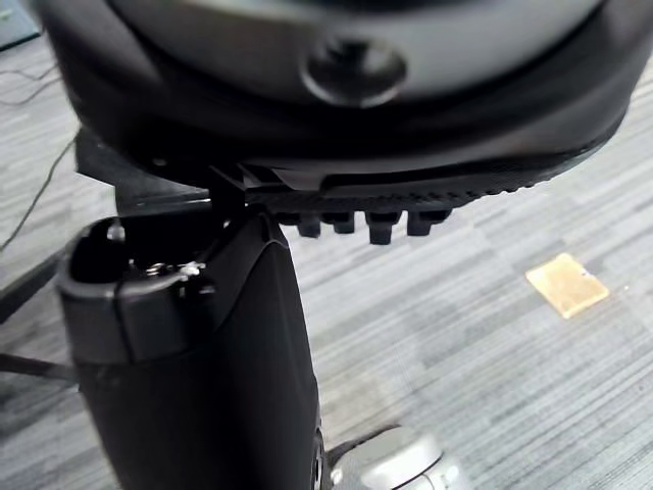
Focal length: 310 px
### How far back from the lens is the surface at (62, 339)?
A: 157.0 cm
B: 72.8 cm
B

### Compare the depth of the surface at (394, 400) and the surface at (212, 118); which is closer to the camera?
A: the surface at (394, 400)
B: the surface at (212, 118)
B

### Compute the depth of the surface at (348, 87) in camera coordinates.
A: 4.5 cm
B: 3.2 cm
A

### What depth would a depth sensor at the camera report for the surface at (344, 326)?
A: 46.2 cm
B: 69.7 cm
B

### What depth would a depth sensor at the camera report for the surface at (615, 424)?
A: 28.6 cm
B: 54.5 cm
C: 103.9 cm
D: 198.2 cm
B

